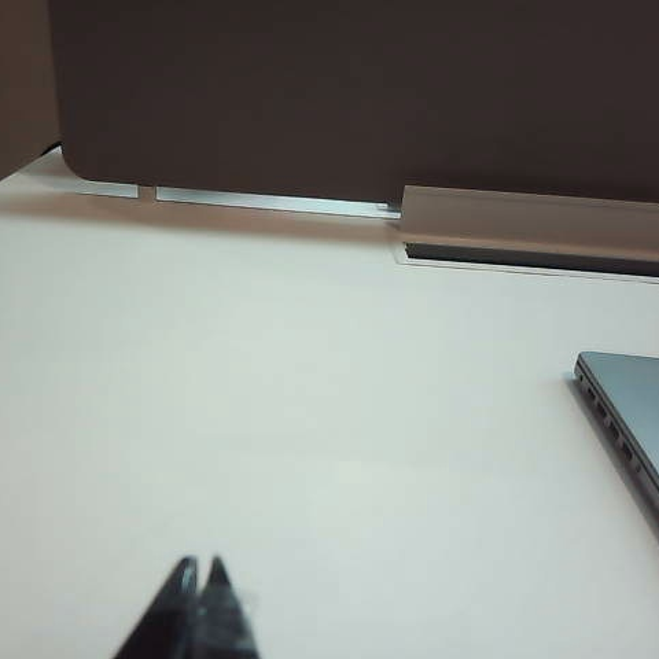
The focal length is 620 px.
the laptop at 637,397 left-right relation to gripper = right
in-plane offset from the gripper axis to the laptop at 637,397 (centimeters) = right 25.1, down 15.6
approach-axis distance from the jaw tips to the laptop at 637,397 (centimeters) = 27.4
